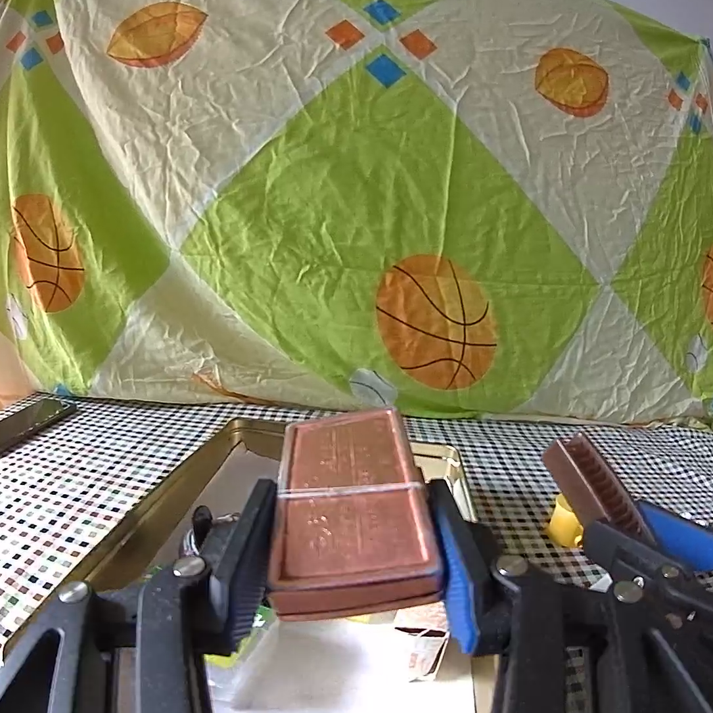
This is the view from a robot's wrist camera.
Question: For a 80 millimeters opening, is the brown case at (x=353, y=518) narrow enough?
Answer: yes

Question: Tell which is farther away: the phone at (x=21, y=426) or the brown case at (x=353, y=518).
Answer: the phone

